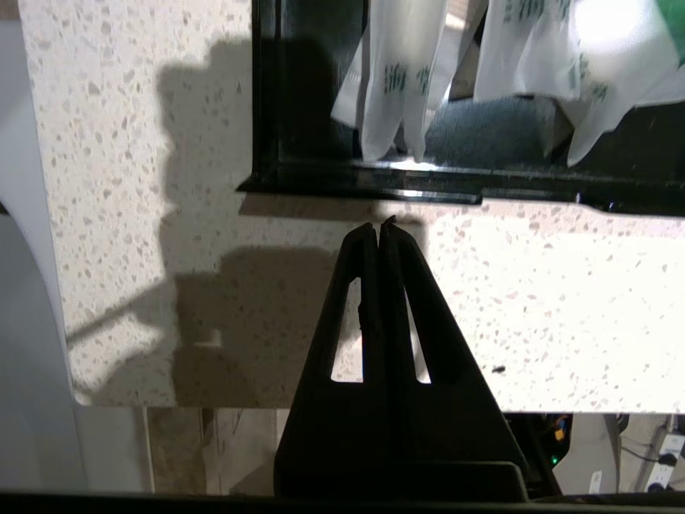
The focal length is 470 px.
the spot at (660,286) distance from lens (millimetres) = 217
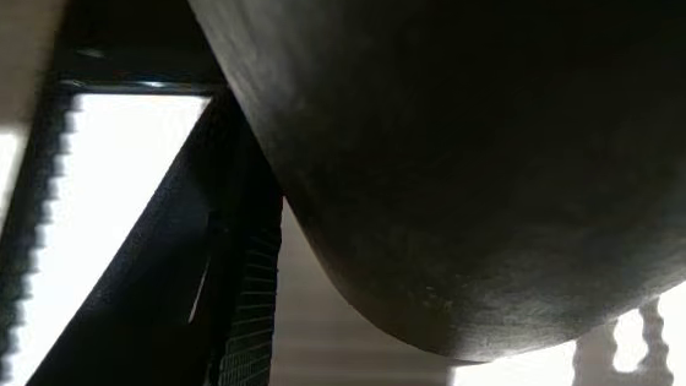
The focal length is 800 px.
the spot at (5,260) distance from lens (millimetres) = 162
